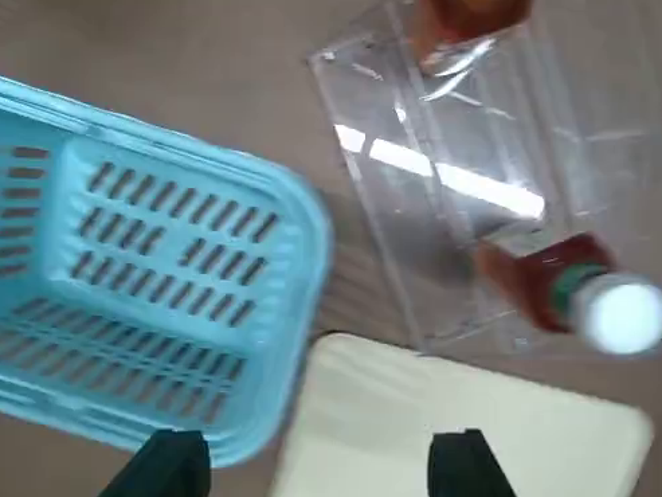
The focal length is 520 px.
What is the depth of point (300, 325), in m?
0.380
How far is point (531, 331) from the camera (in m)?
0.550
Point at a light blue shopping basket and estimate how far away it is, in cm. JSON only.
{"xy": [124, 270], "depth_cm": 54.7}
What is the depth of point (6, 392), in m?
0.387
